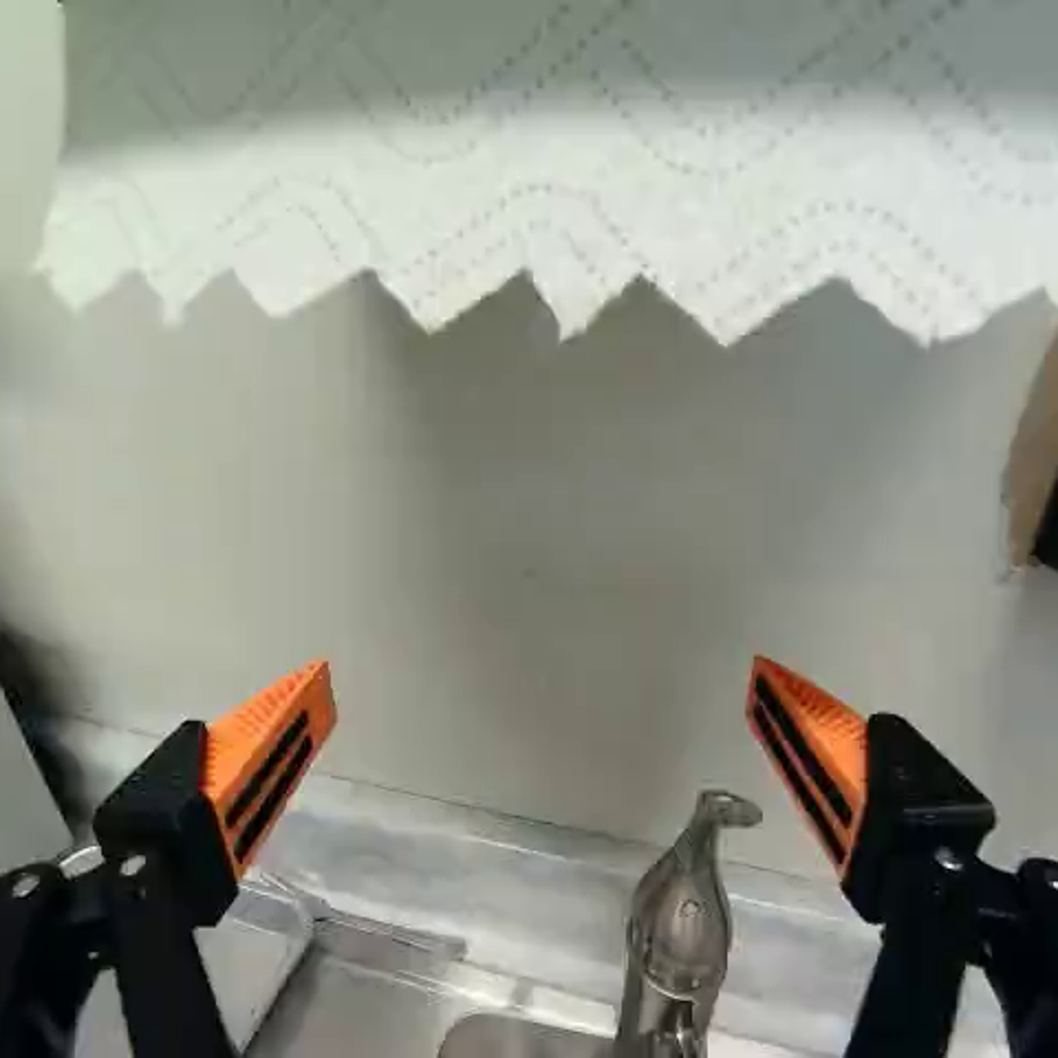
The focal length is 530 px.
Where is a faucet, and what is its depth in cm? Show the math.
Location: (679, 915)
Endpoints: (629, 914), (730, 937)
Span in pixels = √((730 − 629)² + (937 − 914)²) = 104 px
Real span ≈ 4.6 cm
Depth = focal length × real span / span in pixels = 530 × 4.6 / 104 = 23.4 cm
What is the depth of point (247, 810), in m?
0.130
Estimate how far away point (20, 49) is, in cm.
26.9
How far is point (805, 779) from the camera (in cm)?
14.3
